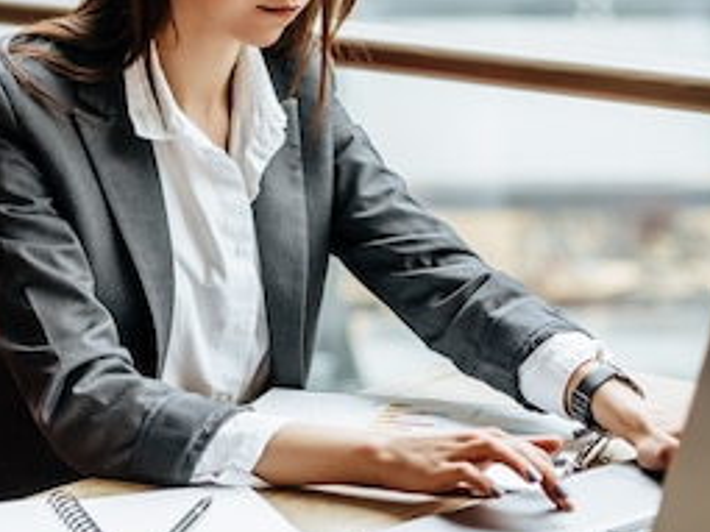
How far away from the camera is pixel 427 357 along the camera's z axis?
8.70m

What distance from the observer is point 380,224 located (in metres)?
2.38

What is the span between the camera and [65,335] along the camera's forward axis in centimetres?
206

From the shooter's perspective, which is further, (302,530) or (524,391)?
(524,391)

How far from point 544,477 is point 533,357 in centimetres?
31

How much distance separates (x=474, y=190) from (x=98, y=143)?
12837 mm

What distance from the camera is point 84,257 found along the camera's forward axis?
214 centimetres

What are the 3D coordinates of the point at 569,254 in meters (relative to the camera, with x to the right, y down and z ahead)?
(1.37, -0.07, 15.20)

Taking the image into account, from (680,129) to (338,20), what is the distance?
13.3 metres

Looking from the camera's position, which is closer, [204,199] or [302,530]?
[302,530]

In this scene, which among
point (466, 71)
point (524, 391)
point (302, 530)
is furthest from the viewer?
point (466, 71)

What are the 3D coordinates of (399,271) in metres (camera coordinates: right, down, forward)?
(0.04, 0.01, 2.35)

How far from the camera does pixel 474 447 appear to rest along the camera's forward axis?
6.10 feet

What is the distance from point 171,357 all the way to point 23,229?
0.73 feet

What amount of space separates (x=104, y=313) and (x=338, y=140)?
1.30 ft

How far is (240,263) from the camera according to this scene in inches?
89.3

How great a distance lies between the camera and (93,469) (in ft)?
6.45

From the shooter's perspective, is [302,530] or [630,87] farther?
[630,87]

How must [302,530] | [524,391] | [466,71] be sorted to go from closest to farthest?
1. [302,530]
2. [524,391]
3. [466,71]

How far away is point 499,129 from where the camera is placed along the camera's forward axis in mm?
15589

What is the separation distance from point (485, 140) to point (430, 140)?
40 centimetres

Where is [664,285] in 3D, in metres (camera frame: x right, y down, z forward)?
(1.98, 0.12, 15.24)

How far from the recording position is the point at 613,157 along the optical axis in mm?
15474
